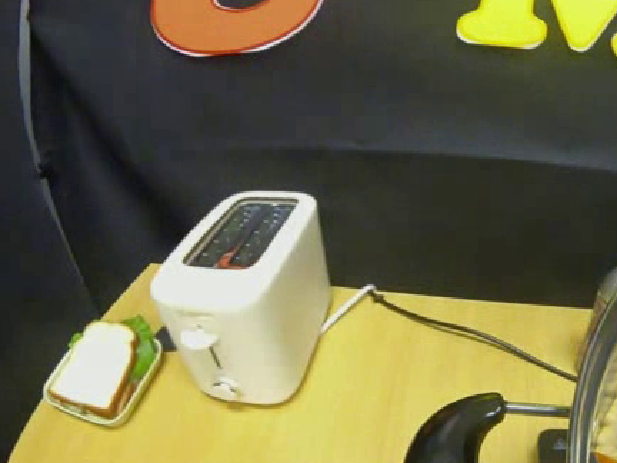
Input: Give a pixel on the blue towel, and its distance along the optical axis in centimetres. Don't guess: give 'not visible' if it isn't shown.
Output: not visible
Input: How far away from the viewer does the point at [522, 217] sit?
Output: It's roughly 57.4 cm from the lens.
